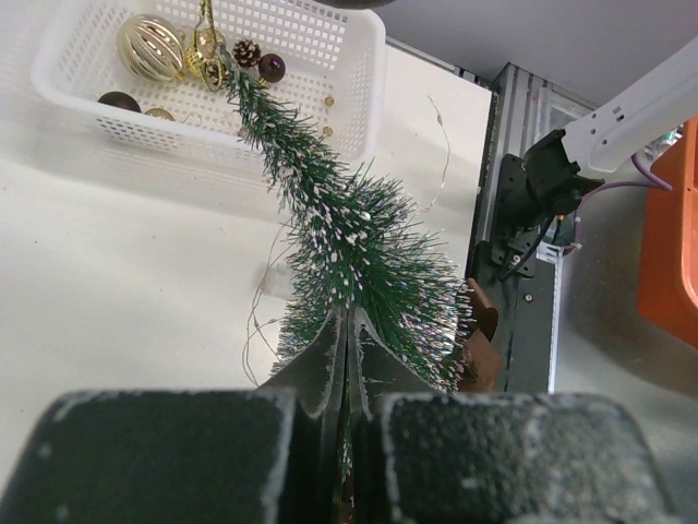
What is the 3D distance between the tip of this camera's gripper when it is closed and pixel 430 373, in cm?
4.7

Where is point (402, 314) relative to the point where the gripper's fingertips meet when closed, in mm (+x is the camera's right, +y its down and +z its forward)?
(21, 2, 17)

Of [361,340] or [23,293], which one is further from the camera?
[23,293]

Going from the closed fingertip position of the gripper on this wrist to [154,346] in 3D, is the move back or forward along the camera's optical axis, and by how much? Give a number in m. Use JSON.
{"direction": "forward", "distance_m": 0.289}

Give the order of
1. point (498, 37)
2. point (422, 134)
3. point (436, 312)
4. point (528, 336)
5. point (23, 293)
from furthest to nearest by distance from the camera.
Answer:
point (498, 37)
point (422, 134)
point (528, 336)
point (23, 293)
point (436, 312)

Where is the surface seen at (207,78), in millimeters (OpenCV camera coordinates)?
(-191, -246, 556)

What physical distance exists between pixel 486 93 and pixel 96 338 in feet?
2.206

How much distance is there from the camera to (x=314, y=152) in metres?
0.125

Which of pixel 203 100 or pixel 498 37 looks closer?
pixel 203 100

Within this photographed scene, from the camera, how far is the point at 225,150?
1.493 ft

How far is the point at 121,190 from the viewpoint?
19.30 inches

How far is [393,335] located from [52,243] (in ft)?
1.452

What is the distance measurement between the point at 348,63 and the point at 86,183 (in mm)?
368

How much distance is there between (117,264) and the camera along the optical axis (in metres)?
0.459

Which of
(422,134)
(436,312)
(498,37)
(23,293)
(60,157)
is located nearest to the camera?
(436,312)

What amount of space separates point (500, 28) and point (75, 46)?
621 mm

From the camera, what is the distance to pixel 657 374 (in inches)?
23.29

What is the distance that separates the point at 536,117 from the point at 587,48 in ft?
0.429

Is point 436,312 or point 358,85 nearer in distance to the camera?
point 436,312

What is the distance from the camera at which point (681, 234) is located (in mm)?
548

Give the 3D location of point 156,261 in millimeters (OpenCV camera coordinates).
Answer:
(-218, -4, 471)

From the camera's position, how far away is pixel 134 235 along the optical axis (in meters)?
0.475

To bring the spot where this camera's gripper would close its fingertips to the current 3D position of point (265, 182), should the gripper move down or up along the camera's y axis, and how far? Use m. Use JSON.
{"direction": "up", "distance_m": 0.123}

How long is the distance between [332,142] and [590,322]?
1.439 ft

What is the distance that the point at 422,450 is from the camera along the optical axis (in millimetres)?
32

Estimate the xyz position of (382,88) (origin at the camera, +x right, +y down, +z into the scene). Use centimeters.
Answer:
(3.5, -21.2, 51.2)

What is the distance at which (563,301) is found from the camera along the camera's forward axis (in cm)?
59.4
